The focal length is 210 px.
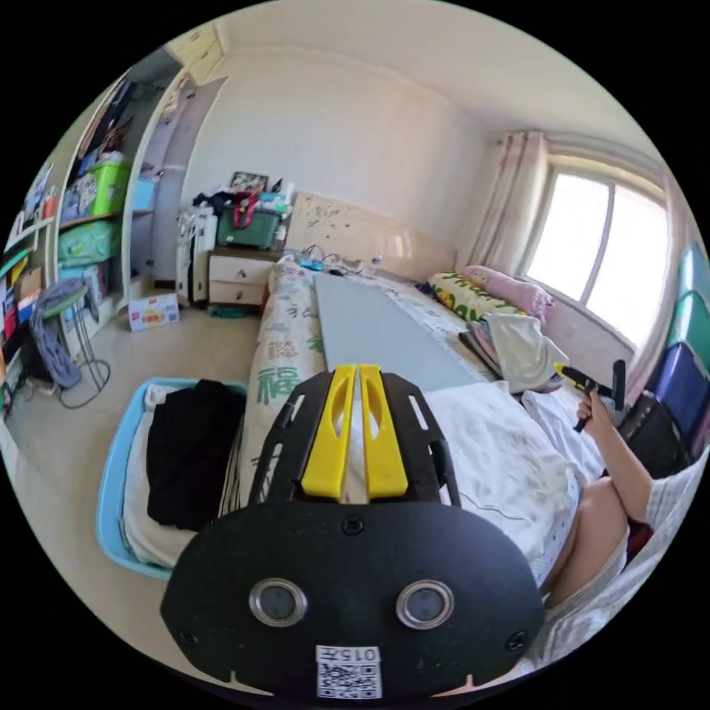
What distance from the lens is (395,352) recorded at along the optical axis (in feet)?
1.960

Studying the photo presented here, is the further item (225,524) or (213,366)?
(213,366)

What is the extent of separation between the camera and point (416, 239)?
213.7 centimetres

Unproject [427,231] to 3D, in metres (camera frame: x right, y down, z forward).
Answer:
(0.851, -1.572, 2.147)

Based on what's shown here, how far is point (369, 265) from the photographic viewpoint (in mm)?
1732

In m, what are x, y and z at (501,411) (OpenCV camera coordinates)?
(0.345, 0.121, 0.420)

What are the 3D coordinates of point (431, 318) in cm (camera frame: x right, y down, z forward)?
(44.0, -25.7, 117.6)

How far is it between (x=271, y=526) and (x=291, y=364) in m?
0.419

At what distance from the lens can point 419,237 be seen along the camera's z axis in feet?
6.996

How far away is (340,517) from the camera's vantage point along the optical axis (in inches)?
1.84

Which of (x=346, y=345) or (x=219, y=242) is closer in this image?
(x=346, y=345)

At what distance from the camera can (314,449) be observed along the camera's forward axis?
72 mm

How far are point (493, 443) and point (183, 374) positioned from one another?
1.339 metres

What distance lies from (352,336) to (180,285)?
1625 millimetres

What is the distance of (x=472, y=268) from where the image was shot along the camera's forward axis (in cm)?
168.8

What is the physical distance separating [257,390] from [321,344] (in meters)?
0.229

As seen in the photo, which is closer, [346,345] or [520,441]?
[520,441]

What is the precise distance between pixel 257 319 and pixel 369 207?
1.583 m

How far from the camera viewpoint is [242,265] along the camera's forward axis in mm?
1283

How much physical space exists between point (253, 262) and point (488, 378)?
5.250 feet

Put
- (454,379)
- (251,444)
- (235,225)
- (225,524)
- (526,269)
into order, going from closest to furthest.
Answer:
(225,524)
(251,444)
(454,379)
(235,225)
(526,269)

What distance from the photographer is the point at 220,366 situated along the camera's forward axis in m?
1.030

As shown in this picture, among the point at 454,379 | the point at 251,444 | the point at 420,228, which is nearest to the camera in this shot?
the point at 251,444
